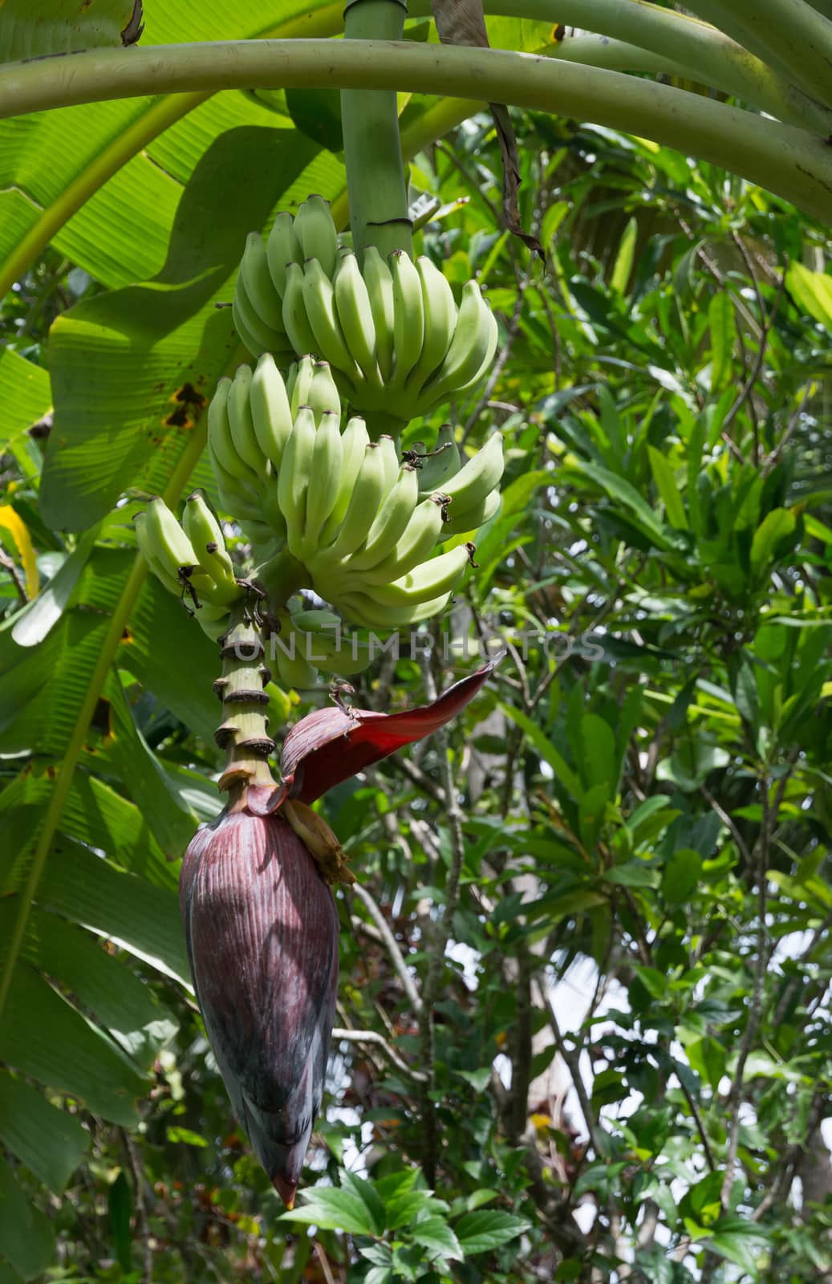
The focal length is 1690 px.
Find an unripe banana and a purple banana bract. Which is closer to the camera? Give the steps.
Unripe banana: at (297, 477), depth: about 131.2 cm
Purple banana bract: at (284, 922), depth: about 114.3 cm
Compare the depths: 114.3 < 131.2
Closer: purple banana bract
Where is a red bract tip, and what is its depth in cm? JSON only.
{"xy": [363, 736], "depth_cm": 121.2}
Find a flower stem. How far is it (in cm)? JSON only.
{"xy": [243, 704], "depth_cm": 123.1}
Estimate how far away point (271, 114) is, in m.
1.900
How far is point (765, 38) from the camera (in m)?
1.331
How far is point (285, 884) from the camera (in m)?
1.157
